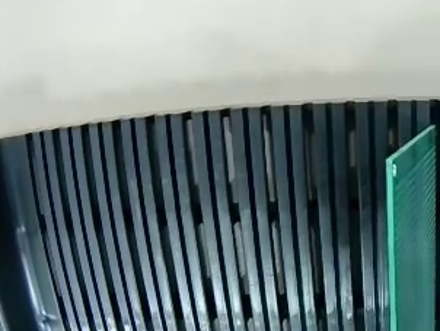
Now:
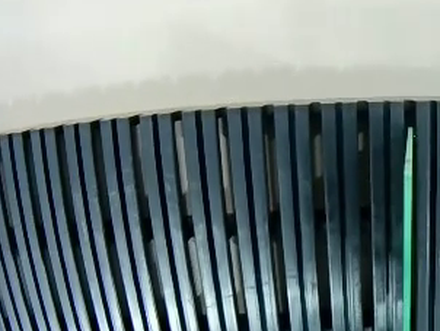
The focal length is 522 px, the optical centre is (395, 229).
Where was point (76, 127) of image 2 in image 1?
[132, 121]
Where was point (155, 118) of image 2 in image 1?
[205, 114]
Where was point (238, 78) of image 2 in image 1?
[280, 79]
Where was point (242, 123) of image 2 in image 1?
[284, 119]
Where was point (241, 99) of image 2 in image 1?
[282, 98]
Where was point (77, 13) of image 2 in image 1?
[131, 19]
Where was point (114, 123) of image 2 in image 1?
[168, 118]
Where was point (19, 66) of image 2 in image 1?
[76, 66]
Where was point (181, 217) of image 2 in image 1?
[228, 204]
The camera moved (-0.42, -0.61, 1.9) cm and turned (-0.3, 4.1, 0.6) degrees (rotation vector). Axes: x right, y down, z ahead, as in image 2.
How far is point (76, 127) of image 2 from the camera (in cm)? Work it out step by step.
Match in image 1: (132, 121)
Lens distortion: too large to triangulate
Depth by eye ≈ 16.3 cm
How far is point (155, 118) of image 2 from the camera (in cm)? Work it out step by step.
Match in image 1: (205, 114)
Lens distortion: too large to triangulate
Depth by eye ≈ 16.7 cm
